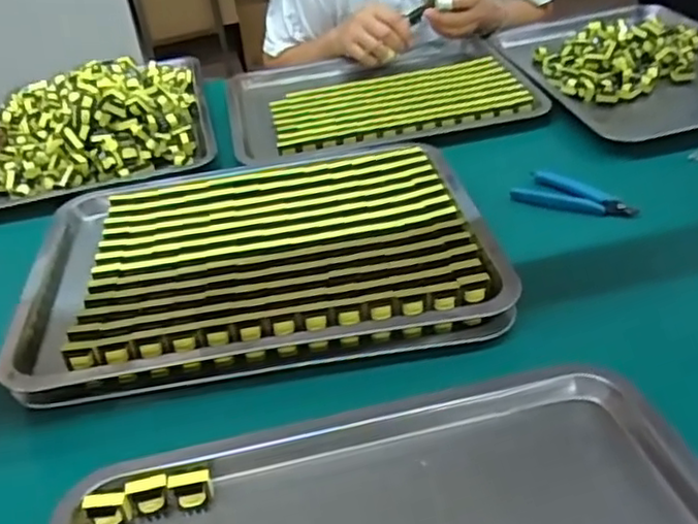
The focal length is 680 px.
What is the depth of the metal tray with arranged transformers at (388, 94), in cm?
92.9
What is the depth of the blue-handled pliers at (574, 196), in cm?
68.2
